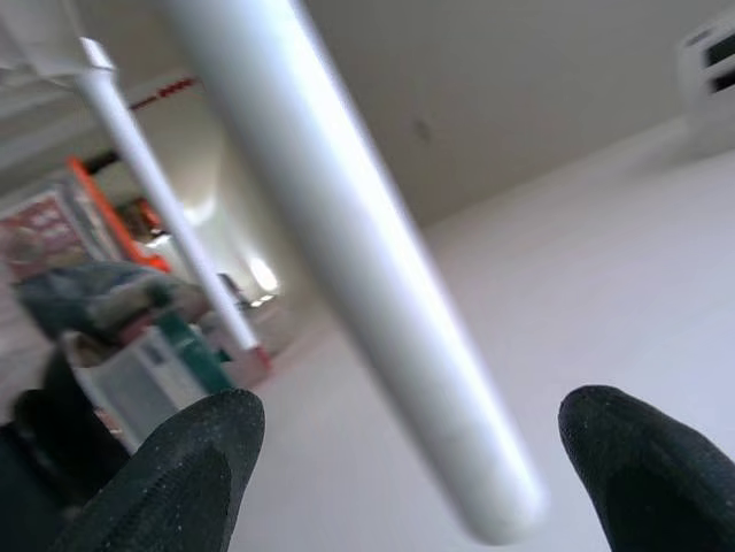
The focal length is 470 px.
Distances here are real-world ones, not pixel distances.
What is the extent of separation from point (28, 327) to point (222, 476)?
4.036 feet

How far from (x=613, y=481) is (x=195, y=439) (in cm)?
7.1

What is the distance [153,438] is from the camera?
7.3 cm

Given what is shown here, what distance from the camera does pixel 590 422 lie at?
0.283ft

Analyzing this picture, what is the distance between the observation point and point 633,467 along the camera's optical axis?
0.076m

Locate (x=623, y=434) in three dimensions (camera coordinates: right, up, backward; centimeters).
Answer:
(4.3, -2.7, -7.9)

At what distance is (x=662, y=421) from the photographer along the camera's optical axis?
0.075 m

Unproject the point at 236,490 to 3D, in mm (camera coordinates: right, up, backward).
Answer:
(-25, -41, -88)

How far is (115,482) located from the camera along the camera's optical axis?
0.209 ft

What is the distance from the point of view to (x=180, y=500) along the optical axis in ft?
0.223

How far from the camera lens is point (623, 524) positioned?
0.264 feet

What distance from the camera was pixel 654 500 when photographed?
0.073 meters

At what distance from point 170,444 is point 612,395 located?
7.5 centimetres

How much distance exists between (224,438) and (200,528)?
14 millimetres

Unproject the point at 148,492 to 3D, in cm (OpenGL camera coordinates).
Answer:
(-2.9, -2.9, -6.2)

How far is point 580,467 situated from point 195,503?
72 mm

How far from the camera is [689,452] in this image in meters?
0.068
